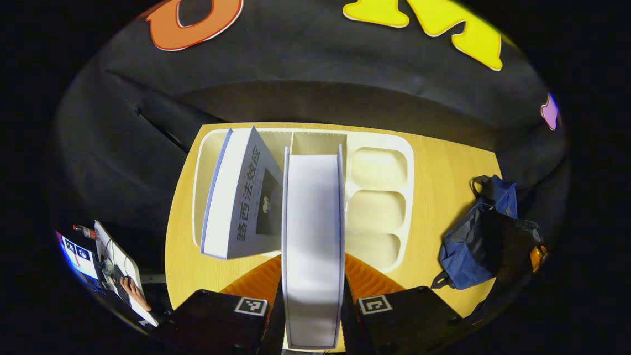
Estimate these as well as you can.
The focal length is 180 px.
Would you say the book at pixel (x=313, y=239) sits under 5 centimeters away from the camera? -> no
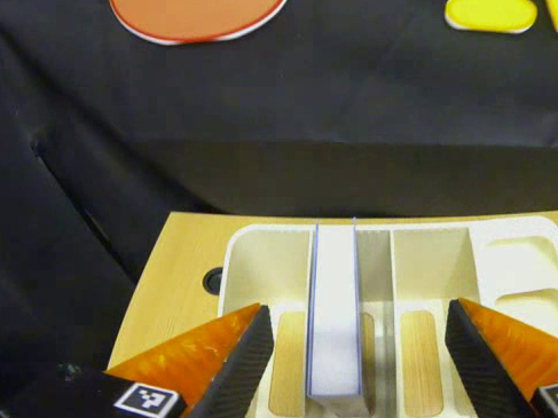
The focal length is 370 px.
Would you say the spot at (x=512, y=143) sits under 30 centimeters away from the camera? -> no
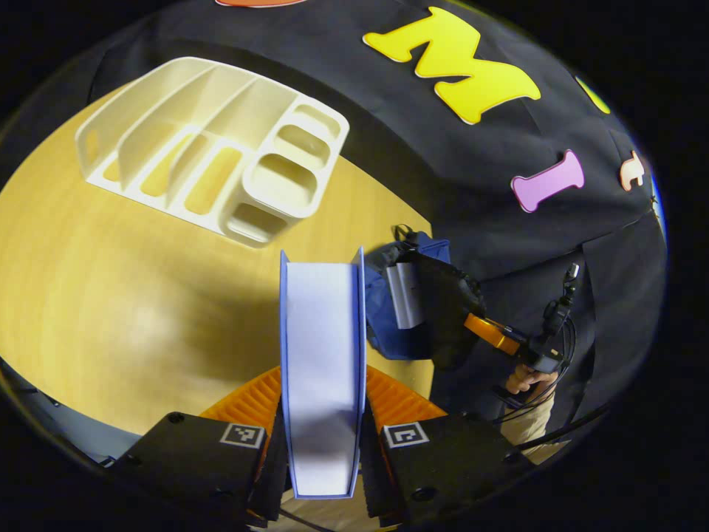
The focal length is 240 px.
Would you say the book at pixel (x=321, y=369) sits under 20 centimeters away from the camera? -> yes
